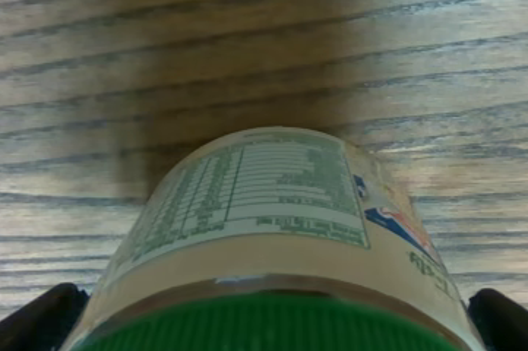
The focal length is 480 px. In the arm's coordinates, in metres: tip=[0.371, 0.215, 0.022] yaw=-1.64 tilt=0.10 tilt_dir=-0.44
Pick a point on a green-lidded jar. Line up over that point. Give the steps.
Green-lidded jar: pixel (275, 296)
Where the gripper would land: (286, 240)
Error right in the picture: about -0.003 m
Error up in the picture: about 0.026 m (as if seen from straight overhead; perspective puts the point's pixel below the landing spot)
Picture right, in the arm's axes = (cos(yaw), sin(yaw)) = (cos(-1.64), sin(-1.64)) = (-0.069, -0.998)
Picture up, in the arm's axes = (-sin(yaw), cos(yaw)) = (0.998, -0.069)
Move = error right * picture right + error up * picture up = -0.003 * (-0.069, -0.998) + 0.026 * (0.998, -0.069) = (0.026, 0.001) m
Target = tip + move = (0.371, 0.215) + (0.026, 0.001) = (0.397, 0.216) m
Distance to move = sqrt(0.026^2 + 0.001^2) = 0.026 m
Lined up to begin with (within 0.02 m)? 0.026 >= 0.02, so no
